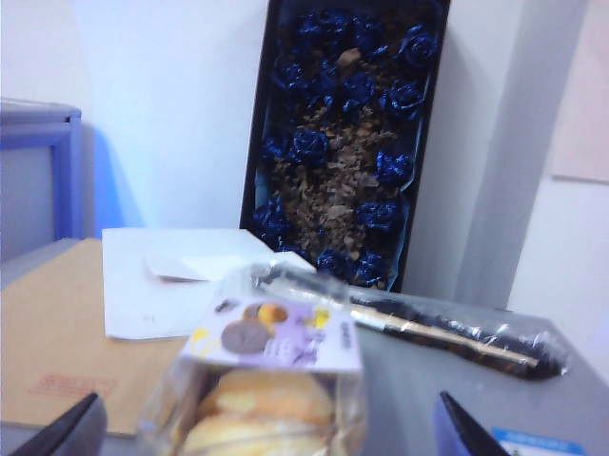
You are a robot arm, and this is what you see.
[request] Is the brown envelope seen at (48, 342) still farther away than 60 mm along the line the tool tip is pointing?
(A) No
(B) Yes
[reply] B
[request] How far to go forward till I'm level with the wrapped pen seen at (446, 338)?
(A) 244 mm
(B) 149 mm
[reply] B
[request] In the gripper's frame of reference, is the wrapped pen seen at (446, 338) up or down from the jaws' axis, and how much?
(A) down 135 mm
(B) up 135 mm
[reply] A
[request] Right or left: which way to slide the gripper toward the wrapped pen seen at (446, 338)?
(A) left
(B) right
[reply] B
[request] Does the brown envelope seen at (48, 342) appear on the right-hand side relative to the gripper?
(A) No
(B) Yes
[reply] A
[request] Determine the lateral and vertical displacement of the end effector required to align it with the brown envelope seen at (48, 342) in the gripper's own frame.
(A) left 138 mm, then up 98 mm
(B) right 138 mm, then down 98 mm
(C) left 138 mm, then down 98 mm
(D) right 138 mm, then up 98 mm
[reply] C
